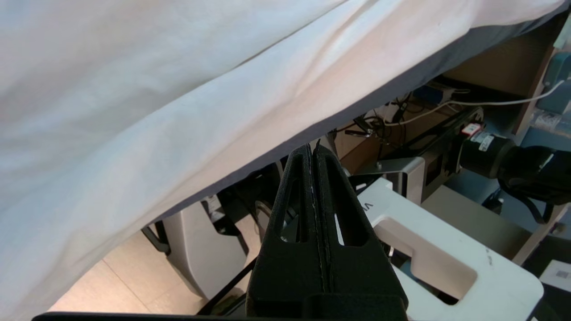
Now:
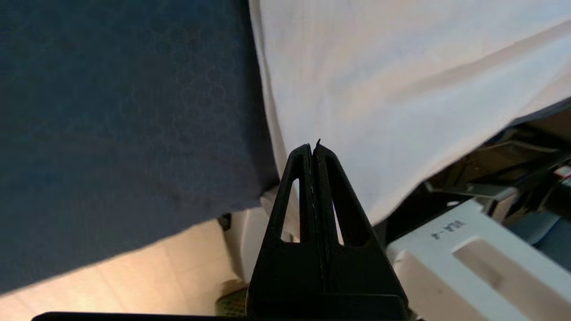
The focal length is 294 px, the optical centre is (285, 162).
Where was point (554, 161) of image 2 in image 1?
[460, 120]
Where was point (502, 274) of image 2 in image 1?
[413, 248]
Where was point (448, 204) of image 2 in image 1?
[356, 188]
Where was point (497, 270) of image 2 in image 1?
[408, 244]
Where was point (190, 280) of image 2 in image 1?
[163, 307]
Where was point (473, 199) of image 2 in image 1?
[383, 176]
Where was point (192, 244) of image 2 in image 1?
[153, 272]
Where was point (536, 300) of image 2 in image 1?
[441, 267]
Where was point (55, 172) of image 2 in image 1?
out of view
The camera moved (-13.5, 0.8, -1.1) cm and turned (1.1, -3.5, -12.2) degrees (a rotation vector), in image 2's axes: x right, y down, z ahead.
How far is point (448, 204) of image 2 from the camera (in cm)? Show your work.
In image 1: (356, 188)
Lens distortion: small
Corrected for the turn = (356, 188) rotated by (-1.1, 3.5, 12.2) degrees = (367, 211)
Shift in x = 367 - 448 = -81 px
Pixels from centre = 367 - 285 = 82 px
Depth = (focal length * move right - pixels from centre * move ahead) / shift = (294 * (-13.5) - 82 * (-1.1)) / (-81) = (-3969 - (-90.2)) / (-81) = -3878.8 / (-81) = 47.9 cm
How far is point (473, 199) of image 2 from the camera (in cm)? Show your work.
In image 1: (383, 176)
Lens distortion: small
Corrected for the turn = (383, 176) rotated by (-1.1, 3.5, 12.2) degrees = (397, 205)
Shift in x = 397 - 473 = -76 px
Pixels from centre = 397 - 285 = 112 px
Depth = (focal length * move right - pixels from centre * move ahead) / shift = (294 * (-13.5) - 112 * (-1.1)) / (-76) = (-3969 - (-123.2)) / (-76) = -3845.8 / (-76) = 50.6 cm
